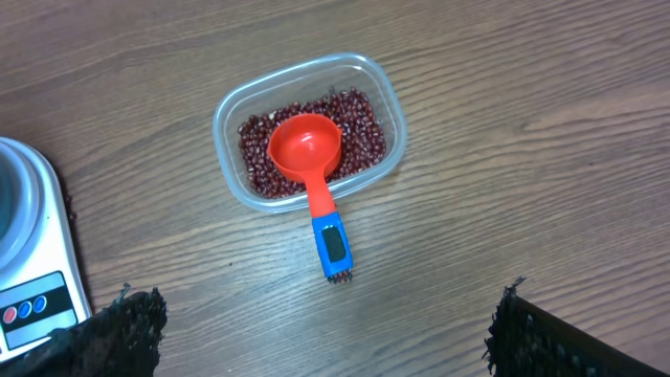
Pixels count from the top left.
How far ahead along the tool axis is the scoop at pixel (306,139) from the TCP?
24.0cm
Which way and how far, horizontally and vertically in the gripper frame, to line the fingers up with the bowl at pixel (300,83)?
3.0cm left and 2.9cm up
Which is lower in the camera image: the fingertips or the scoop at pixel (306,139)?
the fingertips
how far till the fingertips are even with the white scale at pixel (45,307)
16.9cm
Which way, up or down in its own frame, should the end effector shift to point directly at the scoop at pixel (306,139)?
down
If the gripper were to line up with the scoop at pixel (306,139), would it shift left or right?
left
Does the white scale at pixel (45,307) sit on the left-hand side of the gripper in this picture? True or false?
true
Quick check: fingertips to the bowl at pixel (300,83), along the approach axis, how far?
24.7cm
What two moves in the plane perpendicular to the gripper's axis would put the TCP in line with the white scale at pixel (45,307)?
27.2cm left and 16.5cm down
